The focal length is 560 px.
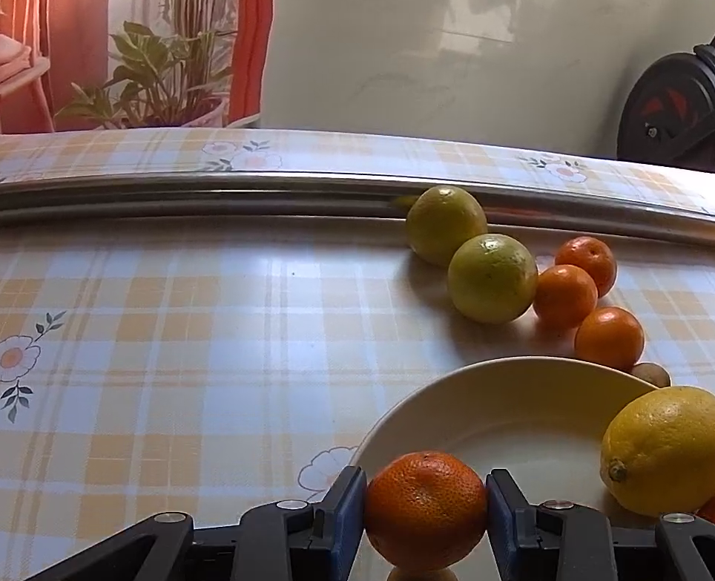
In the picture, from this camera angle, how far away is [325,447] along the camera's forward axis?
0.22 meters

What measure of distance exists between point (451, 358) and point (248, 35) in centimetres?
99.8

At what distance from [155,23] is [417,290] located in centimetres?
83.7

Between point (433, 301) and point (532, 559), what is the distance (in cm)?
21.9

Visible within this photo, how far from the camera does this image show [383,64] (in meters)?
1.37

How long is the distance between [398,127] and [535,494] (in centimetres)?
139.5

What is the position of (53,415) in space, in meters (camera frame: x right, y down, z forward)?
(-0.138, 0.051, 0.217)

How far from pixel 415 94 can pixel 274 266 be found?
1253mm

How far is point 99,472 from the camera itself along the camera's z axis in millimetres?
200

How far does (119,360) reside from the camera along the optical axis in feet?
0.81

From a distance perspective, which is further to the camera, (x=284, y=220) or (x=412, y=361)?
(x=284, y=220)

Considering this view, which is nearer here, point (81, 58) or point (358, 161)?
point (358, 161)

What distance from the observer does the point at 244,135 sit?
0.45 meters

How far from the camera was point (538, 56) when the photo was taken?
54.33 inches

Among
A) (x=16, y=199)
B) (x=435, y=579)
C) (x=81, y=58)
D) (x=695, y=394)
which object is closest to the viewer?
(x=435, y=579)

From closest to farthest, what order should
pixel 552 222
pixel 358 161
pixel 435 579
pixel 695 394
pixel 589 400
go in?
1. pixel 435 579
2. pixel 695 394
3. pixel 589 400
4. pixel 552 222
5. pixel 358 161

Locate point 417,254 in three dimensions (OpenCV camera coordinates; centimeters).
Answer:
(3.4, -2.1, 32.3)

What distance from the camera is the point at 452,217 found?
308mm

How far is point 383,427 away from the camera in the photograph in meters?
0.20

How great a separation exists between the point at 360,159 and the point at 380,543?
351mm

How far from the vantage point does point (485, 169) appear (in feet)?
1.48

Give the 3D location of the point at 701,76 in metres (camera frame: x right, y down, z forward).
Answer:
(0.790, -0.536, 1.065)
